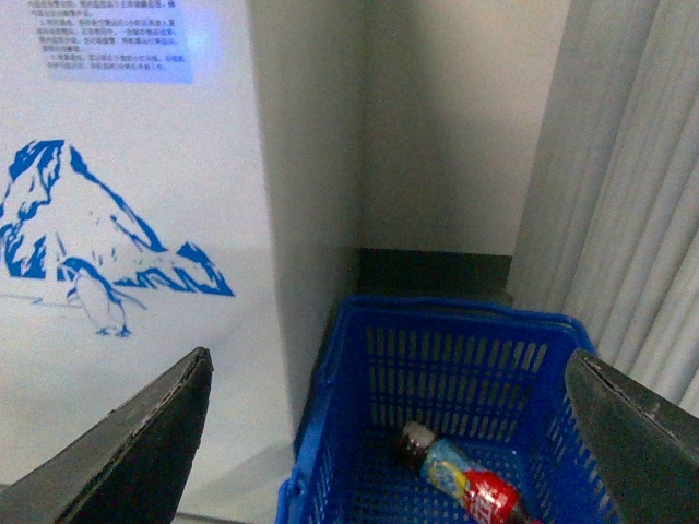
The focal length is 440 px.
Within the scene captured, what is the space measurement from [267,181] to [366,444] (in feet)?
1.71

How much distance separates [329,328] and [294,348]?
212 millimetres

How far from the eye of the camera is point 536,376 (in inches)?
22.88

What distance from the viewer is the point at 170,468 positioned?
80 millimetres

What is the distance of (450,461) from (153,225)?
1.642 ft

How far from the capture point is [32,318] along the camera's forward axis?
361 mm

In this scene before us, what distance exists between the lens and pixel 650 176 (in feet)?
1.42

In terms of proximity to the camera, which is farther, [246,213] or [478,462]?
[478,462]

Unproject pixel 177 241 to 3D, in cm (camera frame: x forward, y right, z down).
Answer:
(31.2, -12.4, -1.8)

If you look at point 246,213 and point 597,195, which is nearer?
point 246,213

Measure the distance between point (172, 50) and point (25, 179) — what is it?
0.477 ft

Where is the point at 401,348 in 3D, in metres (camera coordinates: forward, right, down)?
(0.621, 0.073, 0.116)

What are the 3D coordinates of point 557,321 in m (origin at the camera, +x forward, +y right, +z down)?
(0.503, 0.241, 0.063)

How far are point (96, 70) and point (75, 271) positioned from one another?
15.7 centimetres

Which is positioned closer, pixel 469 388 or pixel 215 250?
pixel 215 250

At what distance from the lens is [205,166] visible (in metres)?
0.28

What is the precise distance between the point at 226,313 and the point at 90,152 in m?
0.15

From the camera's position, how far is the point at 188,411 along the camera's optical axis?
0.280 feet

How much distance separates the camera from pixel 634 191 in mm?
458

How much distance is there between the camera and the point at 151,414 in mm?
75

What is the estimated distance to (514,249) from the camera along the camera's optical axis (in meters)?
0.88

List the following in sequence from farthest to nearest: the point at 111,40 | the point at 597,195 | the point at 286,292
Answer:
the point at 597,195, the point at 286,292, the point at 111,40

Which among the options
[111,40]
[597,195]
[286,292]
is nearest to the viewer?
[111,40]
